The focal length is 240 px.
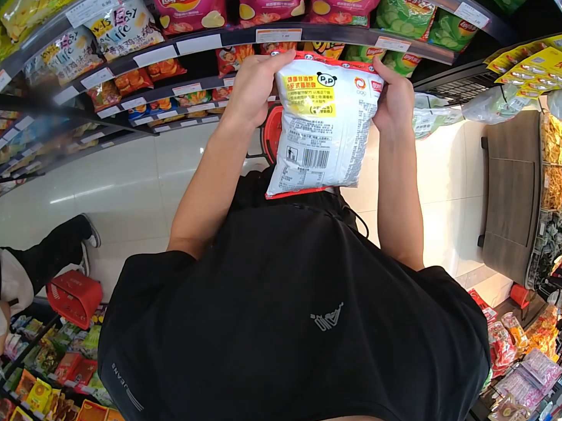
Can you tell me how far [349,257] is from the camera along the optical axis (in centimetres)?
26.8

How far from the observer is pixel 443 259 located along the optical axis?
5.712 feet

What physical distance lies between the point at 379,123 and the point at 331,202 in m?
0.218

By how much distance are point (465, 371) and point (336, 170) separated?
0.304 metres

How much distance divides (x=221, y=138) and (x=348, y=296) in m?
0.235

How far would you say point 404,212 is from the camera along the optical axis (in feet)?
1.154

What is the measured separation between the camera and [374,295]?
0.206 m

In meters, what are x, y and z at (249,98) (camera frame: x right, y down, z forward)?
(-0.037, -0.132, 0.257)

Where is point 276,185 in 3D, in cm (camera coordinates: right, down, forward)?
(-0.7, -3.8, 36.2)

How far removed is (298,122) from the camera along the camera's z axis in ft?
0.957

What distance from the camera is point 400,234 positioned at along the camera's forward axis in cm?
36.0

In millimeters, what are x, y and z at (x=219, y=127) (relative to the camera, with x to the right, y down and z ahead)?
(-79, -107, 284)

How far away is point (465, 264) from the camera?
1.671 metres

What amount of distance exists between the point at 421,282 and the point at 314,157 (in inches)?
8.30

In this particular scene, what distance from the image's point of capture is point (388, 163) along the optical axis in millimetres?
338

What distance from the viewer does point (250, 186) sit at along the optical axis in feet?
1.768

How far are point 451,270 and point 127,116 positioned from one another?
2.616 metres
